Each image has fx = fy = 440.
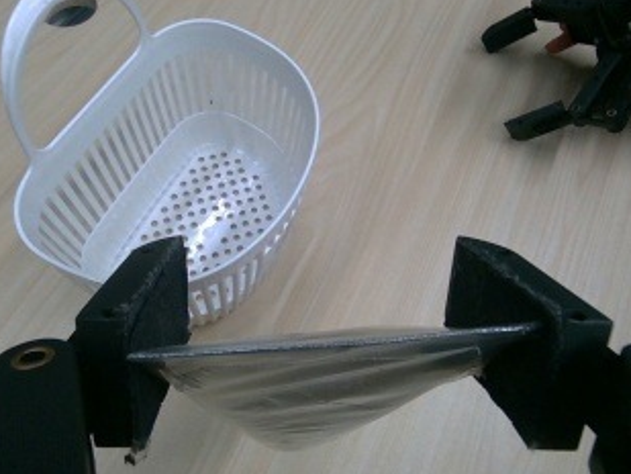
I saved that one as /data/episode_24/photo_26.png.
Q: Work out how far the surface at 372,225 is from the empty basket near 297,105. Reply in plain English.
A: About 10.8 cm.
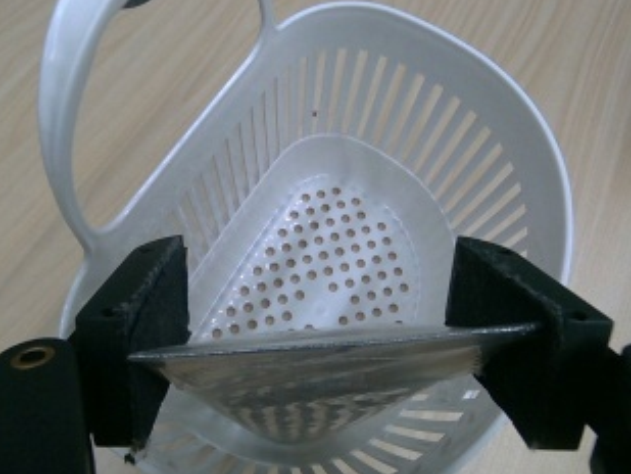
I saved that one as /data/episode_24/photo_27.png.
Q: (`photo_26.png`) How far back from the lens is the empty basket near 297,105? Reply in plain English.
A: The camera is 25.1 cm from the empty basket near 297,105.
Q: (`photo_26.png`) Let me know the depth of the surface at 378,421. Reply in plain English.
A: Roughly 26.3 cm from the viewpoint.
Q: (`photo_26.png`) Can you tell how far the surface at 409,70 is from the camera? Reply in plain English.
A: It's 38.9 cm away.
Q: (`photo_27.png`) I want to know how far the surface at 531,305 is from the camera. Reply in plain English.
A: Roughly 7.8 cm from the viewpoint.
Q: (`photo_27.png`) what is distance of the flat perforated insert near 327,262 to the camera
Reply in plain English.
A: That's 22.3 cm.
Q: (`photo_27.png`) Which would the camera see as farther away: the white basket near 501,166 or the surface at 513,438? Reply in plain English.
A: The surface at 513,438, by depth.
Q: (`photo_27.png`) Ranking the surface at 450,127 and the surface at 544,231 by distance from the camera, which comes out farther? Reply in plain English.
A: The surface at 450,127, I'd say.
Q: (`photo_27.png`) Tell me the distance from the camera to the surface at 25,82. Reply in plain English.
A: 25.2 cm, roughly.
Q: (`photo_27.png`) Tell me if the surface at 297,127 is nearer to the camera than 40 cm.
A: Yep.
